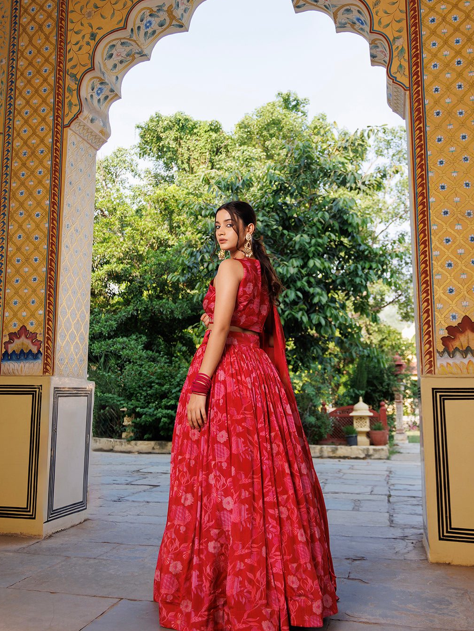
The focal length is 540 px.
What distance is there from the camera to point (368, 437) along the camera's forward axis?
939cm

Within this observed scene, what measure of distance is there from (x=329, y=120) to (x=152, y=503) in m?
11.1

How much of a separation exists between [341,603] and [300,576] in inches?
18.0

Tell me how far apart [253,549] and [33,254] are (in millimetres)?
2381

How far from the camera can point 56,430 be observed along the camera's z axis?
10.6 ft

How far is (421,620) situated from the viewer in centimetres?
191

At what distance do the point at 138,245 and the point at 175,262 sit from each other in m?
3.51

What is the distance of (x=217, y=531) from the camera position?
72.6 inches

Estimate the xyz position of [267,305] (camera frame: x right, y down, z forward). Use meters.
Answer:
(0.12, -0.04, 2.19)

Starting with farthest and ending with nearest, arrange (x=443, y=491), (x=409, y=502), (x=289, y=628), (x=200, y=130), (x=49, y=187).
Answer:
(x=200, y=130) > (x=409, y=502) > (x=49, y=187) > (x=443, y=491) > (x=289, y=628)

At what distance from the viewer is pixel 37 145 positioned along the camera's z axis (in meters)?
3.48

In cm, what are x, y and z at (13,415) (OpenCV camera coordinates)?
(-134, 60, 327)

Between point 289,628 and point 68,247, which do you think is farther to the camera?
point 68,247

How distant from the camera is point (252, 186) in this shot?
24.4 feet

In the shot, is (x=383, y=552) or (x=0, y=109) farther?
(x=0, y=109)

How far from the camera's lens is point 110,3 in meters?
3.47

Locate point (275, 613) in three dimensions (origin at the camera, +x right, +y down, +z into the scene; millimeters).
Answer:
(121, 949, 1734)

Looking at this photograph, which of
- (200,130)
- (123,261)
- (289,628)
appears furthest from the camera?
(200,130)

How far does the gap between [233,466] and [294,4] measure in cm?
300

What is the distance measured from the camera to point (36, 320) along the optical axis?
131 inches

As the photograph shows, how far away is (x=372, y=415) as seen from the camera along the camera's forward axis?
9404 millimetres

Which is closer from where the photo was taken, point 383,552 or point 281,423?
point 281,423

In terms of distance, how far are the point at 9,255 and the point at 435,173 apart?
258 centimetres
